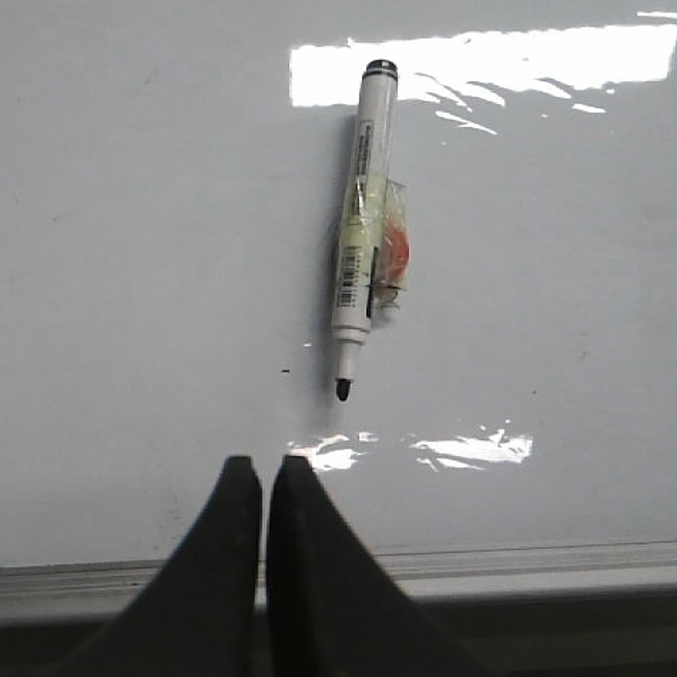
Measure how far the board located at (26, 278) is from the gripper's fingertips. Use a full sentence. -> Distance from the claw tips to the board located at (26, 278) is estimated at 191mm.
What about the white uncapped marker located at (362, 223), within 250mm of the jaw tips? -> Yes.
